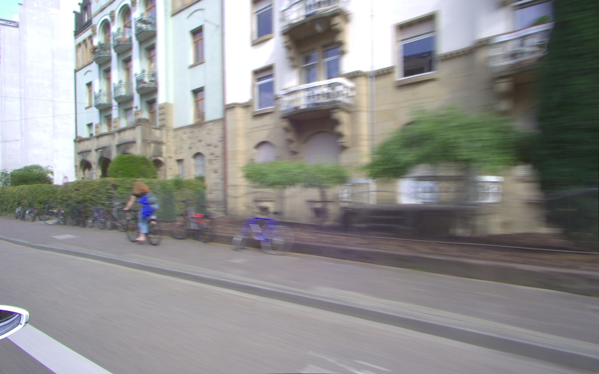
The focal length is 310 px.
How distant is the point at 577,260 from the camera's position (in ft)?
15.5

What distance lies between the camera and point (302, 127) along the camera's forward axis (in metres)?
13.5

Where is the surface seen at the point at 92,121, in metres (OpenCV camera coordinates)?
(-18.05, -5.99, 26.60)

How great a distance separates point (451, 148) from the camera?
5.65 meters

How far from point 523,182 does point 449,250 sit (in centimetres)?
520

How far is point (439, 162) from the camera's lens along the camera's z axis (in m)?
5.70

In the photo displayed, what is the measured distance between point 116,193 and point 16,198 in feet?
42.3

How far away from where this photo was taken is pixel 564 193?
16.3ft

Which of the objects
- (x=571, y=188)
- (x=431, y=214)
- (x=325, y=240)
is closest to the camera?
(x=571, y=188)

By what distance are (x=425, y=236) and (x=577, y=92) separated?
15.2 ft

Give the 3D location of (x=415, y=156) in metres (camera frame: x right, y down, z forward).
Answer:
(2.24, -0.67, 5.96)

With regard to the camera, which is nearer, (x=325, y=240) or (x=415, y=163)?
(x=415, y=163)

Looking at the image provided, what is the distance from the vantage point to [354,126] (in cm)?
1212

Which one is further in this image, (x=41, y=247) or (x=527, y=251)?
(x=41, y=247)

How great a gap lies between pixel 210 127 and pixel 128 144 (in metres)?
5.56

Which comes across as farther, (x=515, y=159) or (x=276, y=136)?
(x=276, y=136)

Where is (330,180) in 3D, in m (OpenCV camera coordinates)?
(0.88, -0.34, 8.78)

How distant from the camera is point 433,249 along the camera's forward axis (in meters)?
5.88

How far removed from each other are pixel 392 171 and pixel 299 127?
7.87 m

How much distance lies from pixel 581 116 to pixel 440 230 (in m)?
4.30

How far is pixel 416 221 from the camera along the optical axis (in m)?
8.23

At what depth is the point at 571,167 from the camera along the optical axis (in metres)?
4.66

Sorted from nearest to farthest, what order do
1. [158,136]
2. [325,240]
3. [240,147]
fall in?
1. [325,240]
2. [240,147]
3. [158,136]
